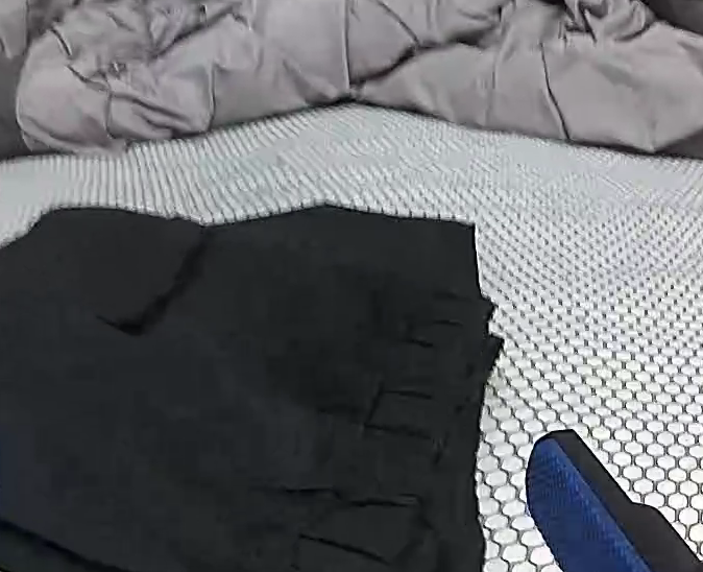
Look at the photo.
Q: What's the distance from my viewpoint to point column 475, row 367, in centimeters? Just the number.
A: 27.3
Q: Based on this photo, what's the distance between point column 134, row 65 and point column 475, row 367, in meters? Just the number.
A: 0.587
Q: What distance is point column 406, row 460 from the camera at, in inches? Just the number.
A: 8.5
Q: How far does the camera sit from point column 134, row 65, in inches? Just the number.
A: 26.9
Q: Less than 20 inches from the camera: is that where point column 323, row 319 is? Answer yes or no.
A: yes
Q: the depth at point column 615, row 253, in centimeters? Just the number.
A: 38.9
